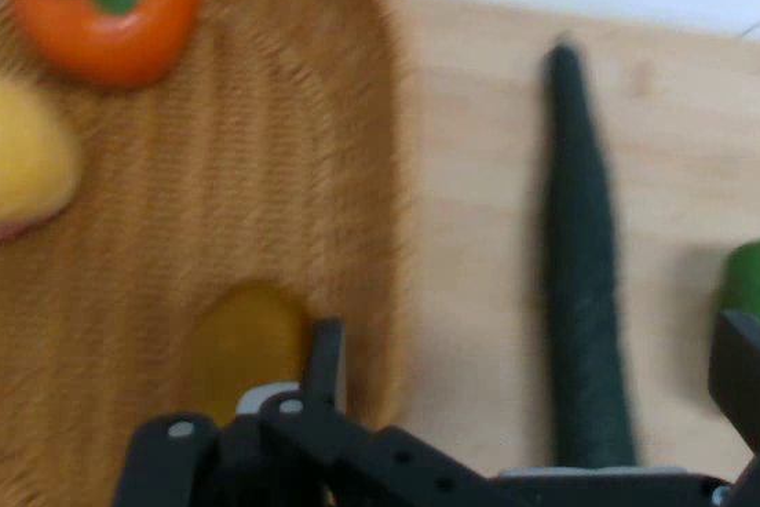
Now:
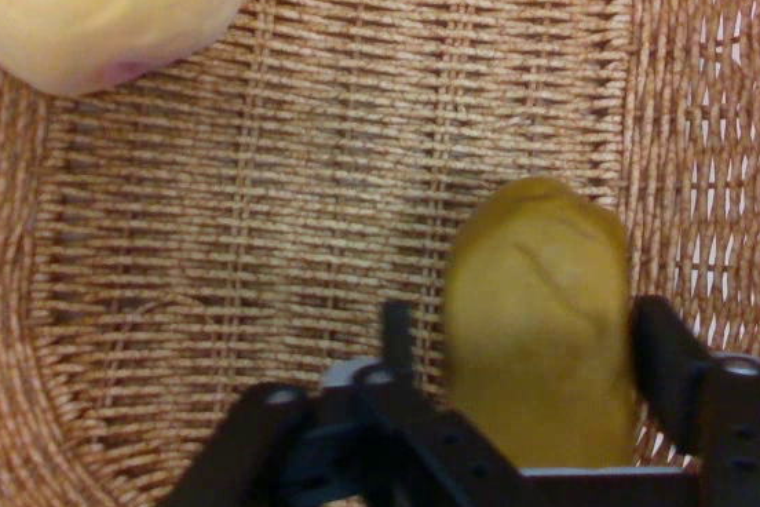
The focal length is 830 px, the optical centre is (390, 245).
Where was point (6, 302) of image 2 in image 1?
out of view
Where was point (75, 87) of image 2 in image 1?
out of view
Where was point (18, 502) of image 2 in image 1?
out of view
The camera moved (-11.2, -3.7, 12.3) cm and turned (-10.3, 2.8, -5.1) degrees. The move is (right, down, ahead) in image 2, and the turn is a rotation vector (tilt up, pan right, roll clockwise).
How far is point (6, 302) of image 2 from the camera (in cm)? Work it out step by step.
In image 1: out of view, so can't triangulate
Estimated depth ≈ 23.7 cm
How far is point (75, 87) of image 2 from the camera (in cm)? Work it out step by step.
In image 1: out of view, so can't triangulate
Estimated depth ≈ 21.4 cm
